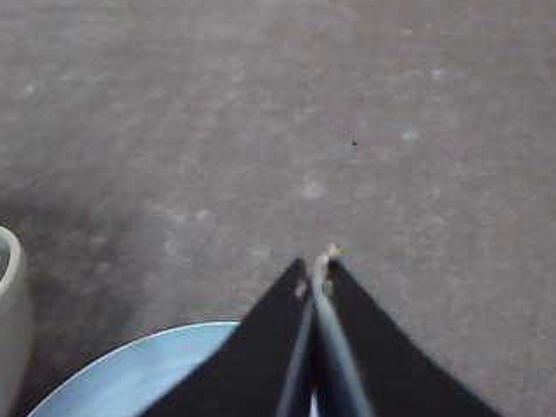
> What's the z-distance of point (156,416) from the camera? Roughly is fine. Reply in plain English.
Around 9 cm.
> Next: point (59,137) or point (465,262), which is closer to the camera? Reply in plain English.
Point (465,262) is closer.
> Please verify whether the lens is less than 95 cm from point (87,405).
Yes.
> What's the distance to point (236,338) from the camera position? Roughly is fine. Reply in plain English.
Somewhere near 10 cm.
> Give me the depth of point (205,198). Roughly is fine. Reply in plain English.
That's 54 cm.
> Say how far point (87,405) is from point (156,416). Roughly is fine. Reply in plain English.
About 35 cm, straight-line.
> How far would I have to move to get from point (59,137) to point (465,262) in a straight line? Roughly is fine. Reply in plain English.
Somewhere around 33 cm.
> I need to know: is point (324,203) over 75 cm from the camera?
No.
